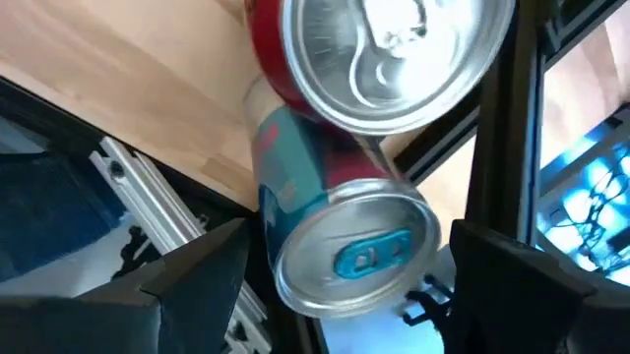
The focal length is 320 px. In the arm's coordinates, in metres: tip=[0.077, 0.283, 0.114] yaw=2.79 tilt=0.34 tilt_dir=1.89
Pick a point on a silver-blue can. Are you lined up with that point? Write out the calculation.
Silver-blue can: at (345, 236)
Going straight down, the gripper lands at: (349, 232)
Error right in the picture ≈ -0.004 m
Error up in the picture ≈ 0.009 m
Picture right, in the arm's axes = (cos(yaw), sin(yaw)) = (cos(2.79), sin(2.79)) = (-0.939, 0.344)
Picture up, in the arm's axes = (-sin(yaw), cos(yaw)) = (-0.344, -0.939)
Move = error right × picture right + error up × picture up = -0.004 × (-0.939, 0.344) + 0.009 × (-0.344, -0.939) = (0.001, -0.010) m
Goal = tip + move = (0.077, 0.283) + (0.001, -0.010) = (0.078, 0.273) m
Length of the move = √(0.001² + (-0.010)²) = 0.010 m
Lined up (within 0.02 m)? 0.010 < 0.02, so yes
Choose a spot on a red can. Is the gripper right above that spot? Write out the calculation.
Red can: at (394, 49)
Going straight down, the gripper lands at: (349, 232)
Error right in the picture ≈ 0.005 m
Error up in the picture ≈ 0.061 m
Picture right, in the arm's axes = (cos(yaw), sin(yaw)) = (cos(2.79), sin(2.79)) = (-0.939, 0.344)
Picture up, in the arm's axes = (-sin(yaw), cos(yaw)) = (-0.344, -0.939)
Move = error right × picture right + error up × picture up = 0.005 × (-0.939, 0.344) + 0.061 × (-0.344, -0.939) = (-0.026, -0.056) m
Goal = tip + move = (0.077, 0.283) + (-0.026, -0.056) = (0.051, 0.227) m
Length of the move = √((-0.026)² + (-0.056)²) = 0.062 m
Lined up (within 0.02 m)? 0.062 ≥ 0.02, so no
